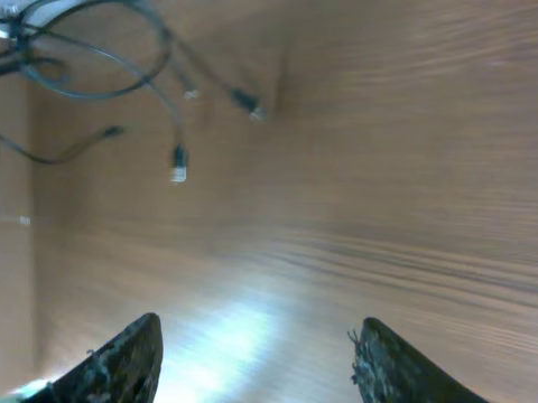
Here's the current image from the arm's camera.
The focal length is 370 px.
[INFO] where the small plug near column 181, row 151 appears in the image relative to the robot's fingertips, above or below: Above
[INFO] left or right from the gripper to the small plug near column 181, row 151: Left
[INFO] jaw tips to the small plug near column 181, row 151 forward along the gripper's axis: 40 cm
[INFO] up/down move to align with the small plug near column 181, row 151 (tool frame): Down 7 cm
